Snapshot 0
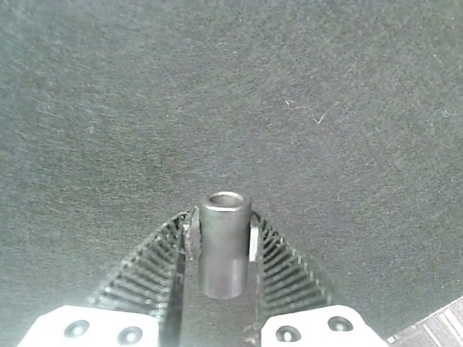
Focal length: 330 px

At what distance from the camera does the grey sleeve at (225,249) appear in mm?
123 millimeters
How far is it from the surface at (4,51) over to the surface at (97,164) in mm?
69 millimeters
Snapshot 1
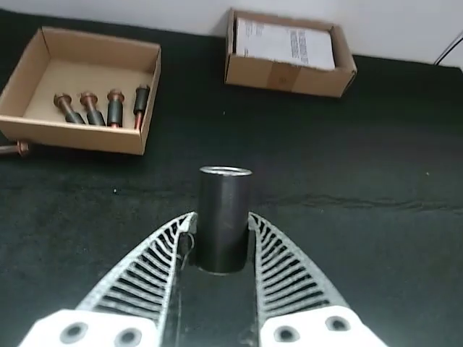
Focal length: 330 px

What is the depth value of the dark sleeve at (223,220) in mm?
116 millimeters
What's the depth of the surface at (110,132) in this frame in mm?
362 millimeters
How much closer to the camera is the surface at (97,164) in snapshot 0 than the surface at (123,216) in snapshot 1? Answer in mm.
174 millimeters
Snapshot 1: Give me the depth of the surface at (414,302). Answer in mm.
353 millimeters
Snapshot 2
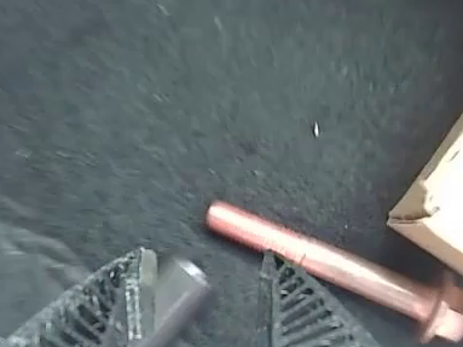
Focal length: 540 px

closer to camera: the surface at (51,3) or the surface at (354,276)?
the surface at (354,276)
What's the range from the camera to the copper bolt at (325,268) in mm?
160 millimeters
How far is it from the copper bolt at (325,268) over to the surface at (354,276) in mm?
8 millimeters
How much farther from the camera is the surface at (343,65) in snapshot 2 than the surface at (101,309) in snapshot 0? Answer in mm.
98 millimeters
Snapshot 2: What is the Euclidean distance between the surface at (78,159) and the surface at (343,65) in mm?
91 millimeters
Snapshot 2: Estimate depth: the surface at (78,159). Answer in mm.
177 millimeters
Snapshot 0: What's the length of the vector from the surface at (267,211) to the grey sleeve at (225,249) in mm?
73 millimeters
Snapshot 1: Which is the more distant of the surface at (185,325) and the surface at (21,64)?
the surface at (21,64)
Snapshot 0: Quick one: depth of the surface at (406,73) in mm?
172 millimeters
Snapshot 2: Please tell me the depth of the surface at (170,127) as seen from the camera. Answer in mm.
177 millimeters
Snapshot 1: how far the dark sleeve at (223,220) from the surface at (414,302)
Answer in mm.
329 millimeters
